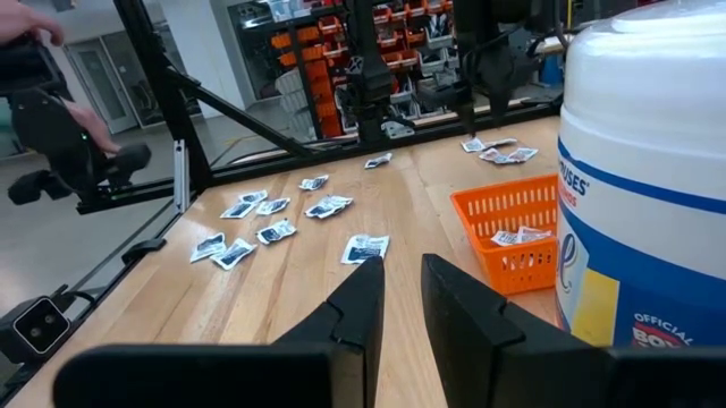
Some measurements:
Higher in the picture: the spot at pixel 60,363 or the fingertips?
The fingertips.
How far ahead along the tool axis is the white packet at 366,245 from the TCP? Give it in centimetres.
~29 cm.
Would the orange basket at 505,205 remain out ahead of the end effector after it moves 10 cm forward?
Yes.
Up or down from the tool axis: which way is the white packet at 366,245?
Down.
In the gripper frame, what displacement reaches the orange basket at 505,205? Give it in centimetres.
Right: 14 cm, then down: 8 cm, then forward: 26 cm.
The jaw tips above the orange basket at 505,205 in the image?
No.
